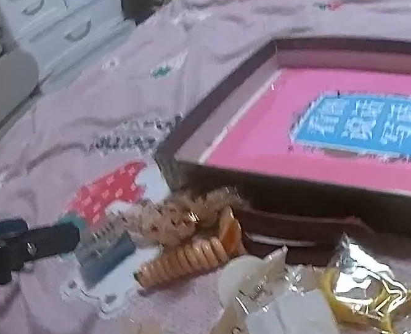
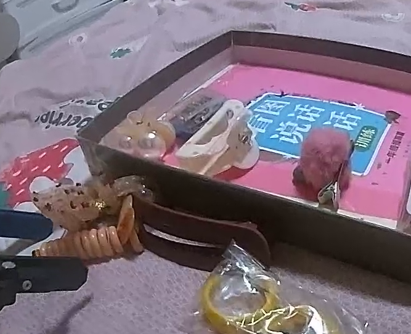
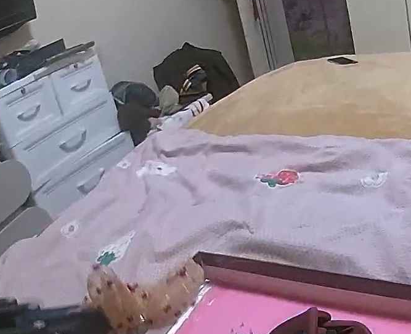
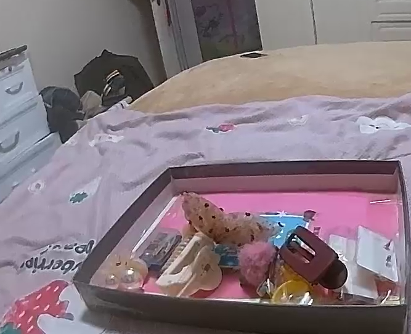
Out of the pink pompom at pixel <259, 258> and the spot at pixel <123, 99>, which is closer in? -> The pink pompom at pixel <259, 258> is nearer the lens.
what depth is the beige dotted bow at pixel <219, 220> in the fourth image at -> Roughly 0.344 m.
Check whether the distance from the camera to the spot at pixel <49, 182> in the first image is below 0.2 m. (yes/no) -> No.
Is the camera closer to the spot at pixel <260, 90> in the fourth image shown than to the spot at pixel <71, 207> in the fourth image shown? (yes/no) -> No.
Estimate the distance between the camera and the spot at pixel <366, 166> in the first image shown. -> It's roughly 0.264 m from the lens.
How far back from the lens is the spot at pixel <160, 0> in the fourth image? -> It's roughly 2.725 m from the lens.
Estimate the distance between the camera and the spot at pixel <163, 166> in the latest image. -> It's roughly 0.598 m from the lens.
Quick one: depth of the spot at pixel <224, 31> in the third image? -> It's about 2.903 m away.
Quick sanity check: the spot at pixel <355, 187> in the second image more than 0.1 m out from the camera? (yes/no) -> Yes.
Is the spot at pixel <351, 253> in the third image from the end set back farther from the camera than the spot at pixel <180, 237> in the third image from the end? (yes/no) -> No.
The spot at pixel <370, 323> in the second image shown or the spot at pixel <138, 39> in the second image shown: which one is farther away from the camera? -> The spot at pixel <138, 39> in the second image shown.
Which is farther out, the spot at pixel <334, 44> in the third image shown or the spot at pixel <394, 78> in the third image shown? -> It's the spot at pixel <334, 44> in the third image shown.
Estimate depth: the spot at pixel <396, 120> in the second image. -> That's 0.288 m.
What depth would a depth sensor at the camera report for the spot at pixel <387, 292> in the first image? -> Estimated at 0.168 m.
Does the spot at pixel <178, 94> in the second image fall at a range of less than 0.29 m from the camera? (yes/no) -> No.
